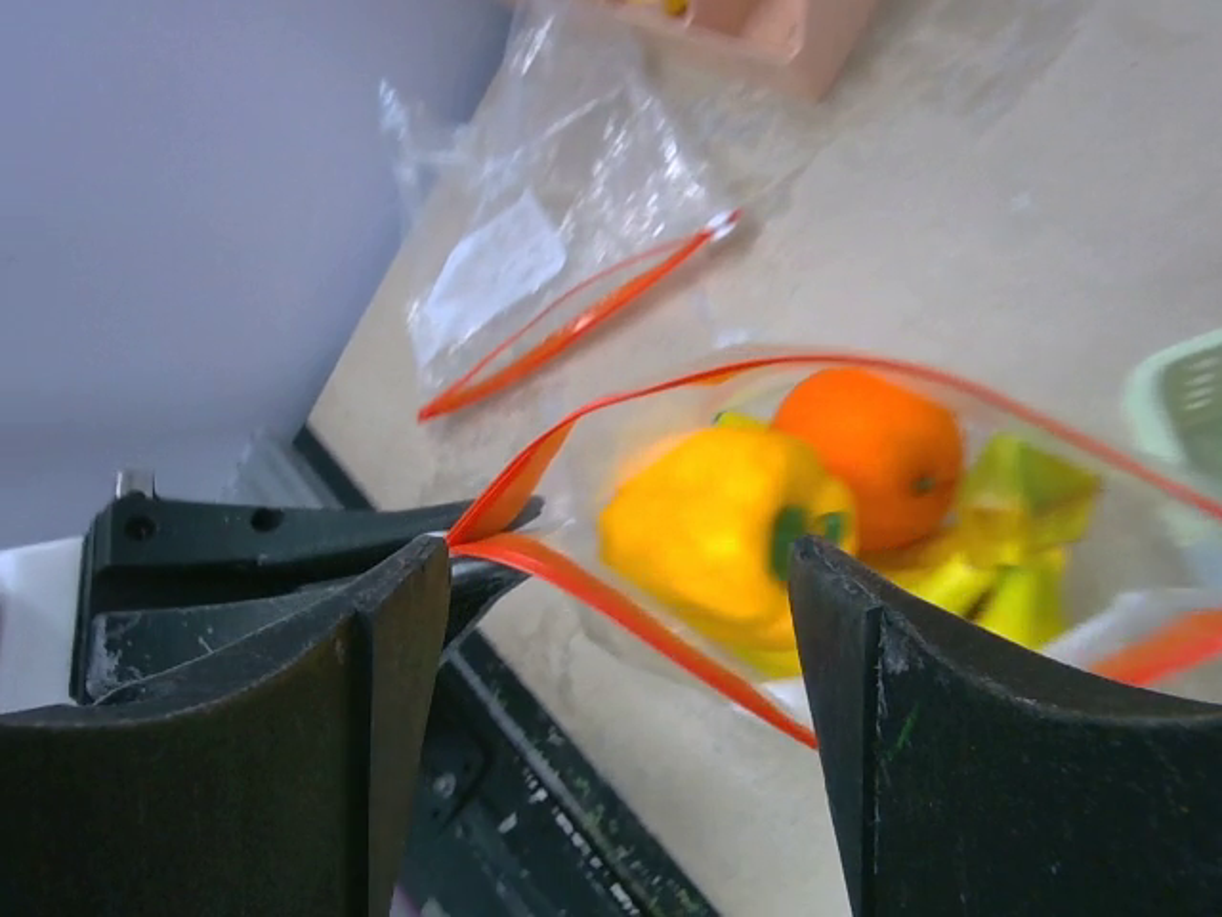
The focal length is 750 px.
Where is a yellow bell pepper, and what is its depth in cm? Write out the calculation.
Pixel: (697, 530)
Endpoints: (682, 617), (799, 442)
Size in pixels = sqrt((799 - 682)^2 + (617 - 442)^2) = 211 px
Actual size ≈ 6.7 cm
Distance = focal length * actual size / size in pixels = 750 * 6.7 / 211 = 23.8 cm
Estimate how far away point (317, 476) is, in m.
0.638
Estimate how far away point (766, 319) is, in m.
0.427
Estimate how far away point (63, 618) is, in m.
0.199
